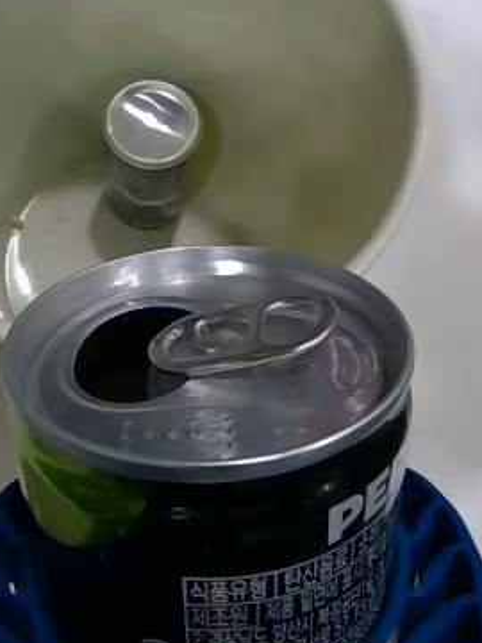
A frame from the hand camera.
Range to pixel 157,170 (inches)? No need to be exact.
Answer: approx. 14 in
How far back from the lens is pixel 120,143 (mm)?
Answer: approx. 340 mm
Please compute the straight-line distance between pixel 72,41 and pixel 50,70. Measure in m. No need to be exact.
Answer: approx. 0.02 m
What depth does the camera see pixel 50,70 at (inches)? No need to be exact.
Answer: approx. 14 in
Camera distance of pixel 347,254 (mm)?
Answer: approx. 240 mm
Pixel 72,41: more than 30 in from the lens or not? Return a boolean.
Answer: false
